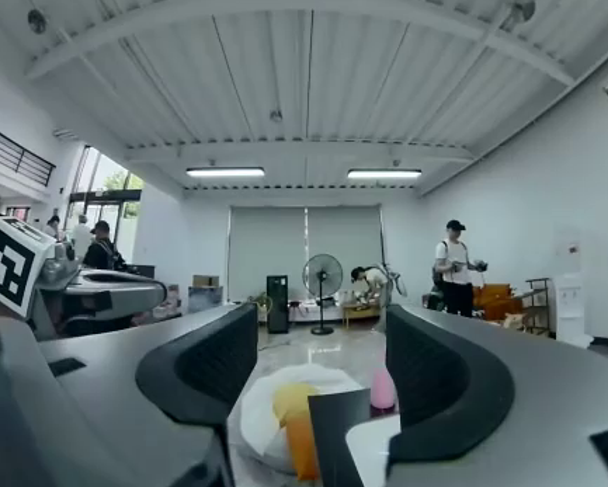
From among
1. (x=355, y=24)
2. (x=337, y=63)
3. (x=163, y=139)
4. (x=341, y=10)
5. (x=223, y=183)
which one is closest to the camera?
(x=341, y=10)

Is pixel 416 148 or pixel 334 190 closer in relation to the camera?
pixel 416 148

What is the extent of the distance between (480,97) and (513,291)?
2.565 meters

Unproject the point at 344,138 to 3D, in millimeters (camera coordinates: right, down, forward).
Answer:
(534, -1395, 2549)

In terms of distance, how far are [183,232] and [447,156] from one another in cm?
535.1

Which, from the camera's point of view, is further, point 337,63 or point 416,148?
point 416,148

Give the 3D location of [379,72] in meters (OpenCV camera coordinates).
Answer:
(0.656, -1.489, 1.402)

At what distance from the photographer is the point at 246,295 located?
14.846 feet

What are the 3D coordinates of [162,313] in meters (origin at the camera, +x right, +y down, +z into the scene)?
(-2.641, 1.395, 3.673)

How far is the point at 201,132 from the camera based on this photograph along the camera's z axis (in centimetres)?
241.0

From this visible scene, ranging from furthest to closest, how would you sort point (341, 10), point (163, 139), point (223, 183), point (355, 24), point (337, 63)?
1. point (223, 183)
2. point (163, 139)
3. point (337, 63)
4. point (355, 24)
5. point (341, 10)

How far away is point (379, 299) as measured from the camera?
143.60 inches

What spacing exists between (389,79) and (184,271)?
16.351 feet

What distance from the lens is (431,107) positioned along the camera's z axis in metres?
1.778

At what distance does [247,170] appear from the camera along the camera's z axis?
9.247ft

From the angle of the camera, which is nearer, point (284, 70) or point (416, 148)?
point (284, 70)

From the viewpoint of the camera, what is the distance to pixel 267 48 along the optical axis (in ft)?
4.012

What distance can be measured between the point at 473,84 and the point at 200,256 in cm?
537.7

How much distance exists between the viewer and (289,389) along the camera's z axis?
55.73 inches

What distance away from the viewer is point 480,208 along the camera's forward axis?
2.738 m

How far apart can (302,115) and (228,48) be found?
3.557ft

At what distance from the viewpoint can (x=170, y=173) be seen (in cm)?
370.1

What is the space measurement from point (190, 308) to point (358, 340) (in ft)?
9.768
